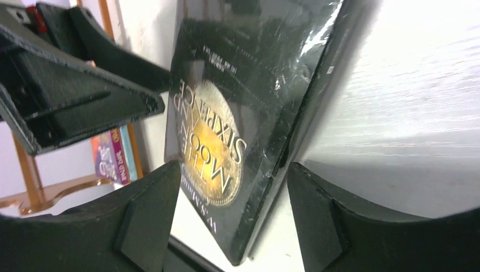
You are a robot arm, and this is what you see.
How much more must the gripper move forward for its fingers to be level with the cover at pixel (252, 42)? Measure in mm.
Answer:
50mm
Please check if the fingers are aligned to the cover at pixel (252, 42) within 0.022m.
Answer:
No
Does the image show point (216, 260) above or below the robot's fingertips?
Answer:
Below
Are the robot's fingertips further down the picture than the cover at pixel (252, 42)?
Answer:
Yes
